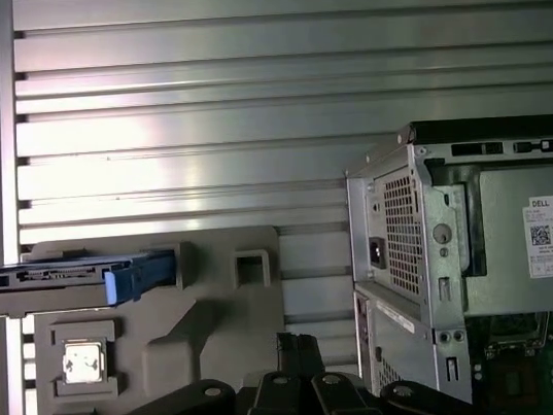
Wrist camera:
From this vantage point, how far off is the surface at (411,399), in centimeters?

I'd say 10.5 centimeters.

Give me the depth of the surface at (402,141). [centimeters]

The surface at (402,141) sits about 21.7 centimeters away.

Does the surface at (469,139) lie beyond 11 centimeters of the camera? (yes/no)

yes

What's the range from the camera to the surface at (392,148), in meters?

Looks like 0.233 meters.

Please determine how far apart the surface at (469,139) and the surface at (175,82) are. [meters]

roughly 0.266 meters

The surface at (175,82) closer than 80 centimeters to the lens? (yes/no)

yes

